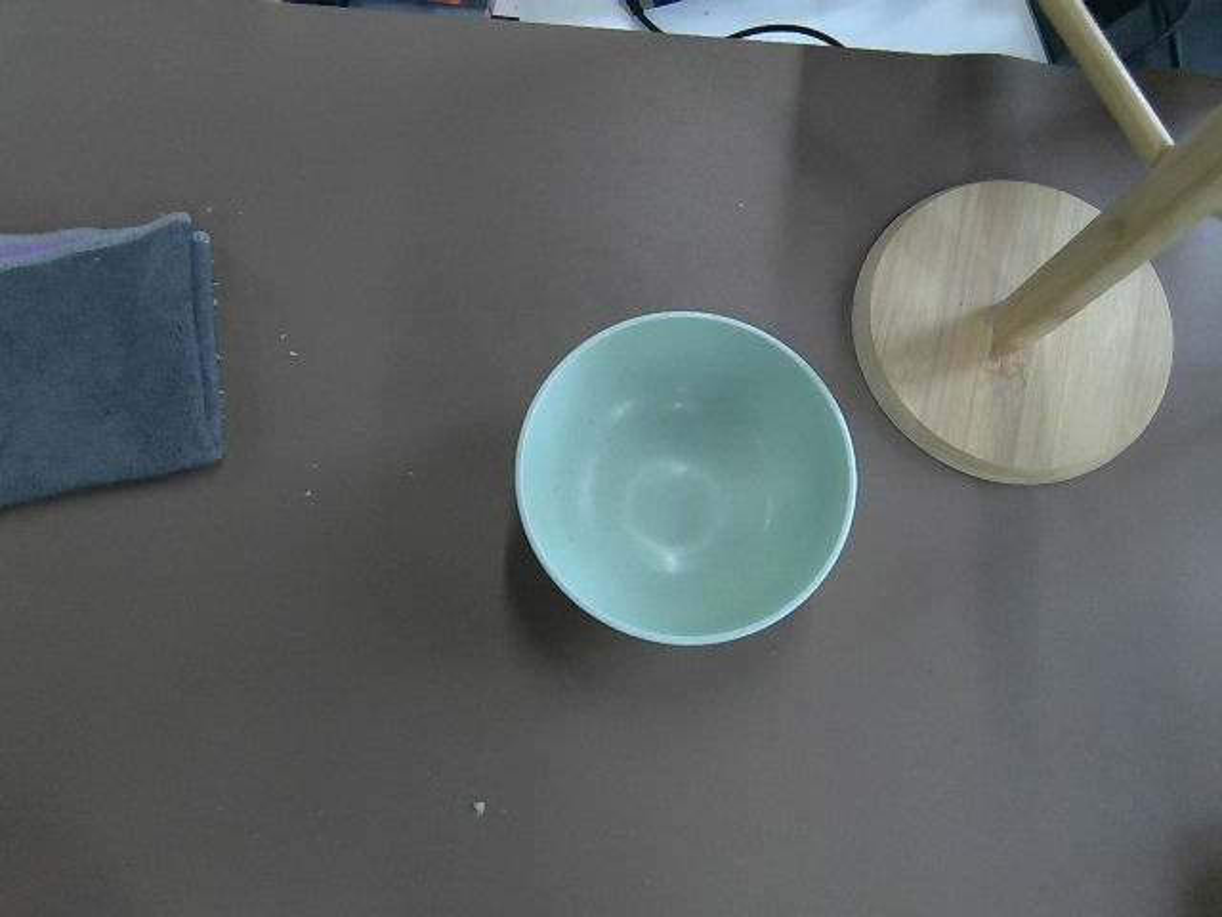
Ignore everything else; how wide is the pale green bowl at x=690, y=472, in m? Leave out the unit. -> 0.133
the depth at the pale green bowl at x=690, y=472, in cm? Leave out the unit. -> 39.3
